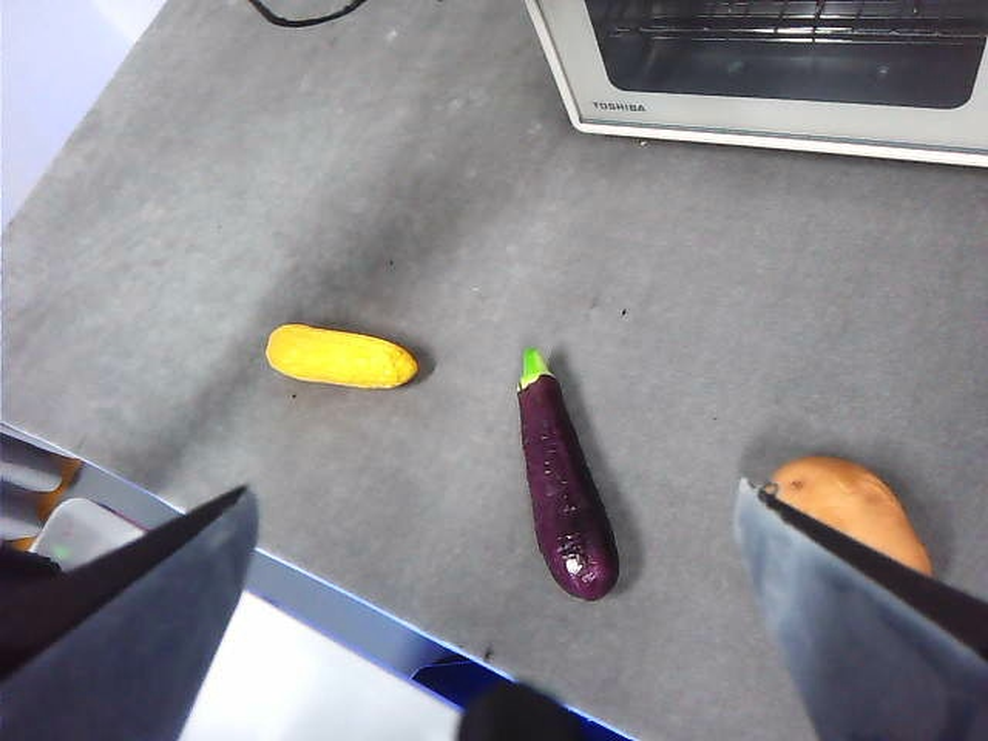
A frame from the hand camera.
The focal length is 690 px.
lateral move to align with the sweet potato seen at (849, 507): 17.2 cm right
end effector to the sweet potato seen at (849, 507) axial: 18.4 cm
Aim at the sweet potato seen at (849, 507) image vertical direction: down
